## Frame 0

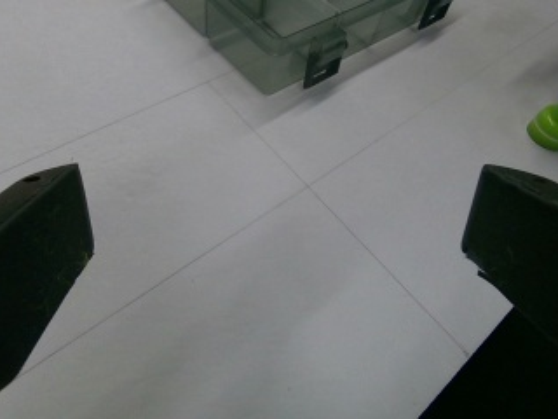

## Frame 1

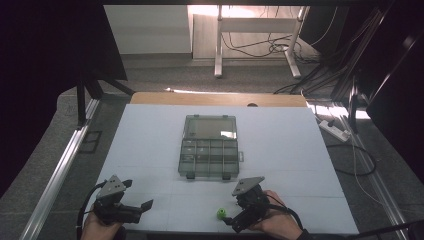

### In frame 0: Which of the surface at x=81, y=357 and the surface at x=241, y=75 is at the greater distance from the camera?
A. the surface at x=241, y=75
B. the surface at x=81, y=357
A.

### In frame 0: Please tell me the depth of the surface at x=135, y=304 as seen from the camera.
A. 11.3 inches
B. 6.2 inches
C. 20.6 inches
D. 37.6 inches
B.

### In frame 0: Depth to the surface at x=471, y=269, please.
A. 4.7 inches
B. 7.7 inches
B.

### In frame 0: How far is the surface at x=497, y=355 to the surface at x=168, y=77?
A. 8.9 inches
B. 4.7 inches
A.

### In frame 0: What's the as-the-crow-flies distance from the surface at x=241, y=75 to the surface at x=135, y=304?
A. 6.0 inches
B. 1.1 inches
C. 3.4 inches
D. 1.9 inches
A.

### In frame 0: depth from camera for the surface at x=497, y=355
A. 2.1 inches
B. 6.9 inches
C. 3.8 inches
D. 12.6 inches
B.

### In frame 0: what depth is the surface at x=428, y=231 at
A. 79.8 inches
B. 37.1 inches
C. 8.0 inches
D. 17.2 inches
C.

